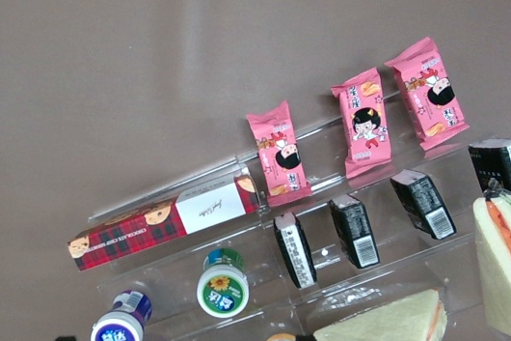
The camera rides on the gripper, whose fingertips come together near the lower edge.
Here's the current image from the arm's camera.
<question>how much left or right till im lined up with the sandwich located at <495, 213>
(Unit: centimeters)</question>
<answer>28.1 cm to the right</answer>
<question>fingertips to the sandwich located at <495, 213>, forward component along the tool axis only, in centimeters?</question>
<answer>~20.8 cm</answer>
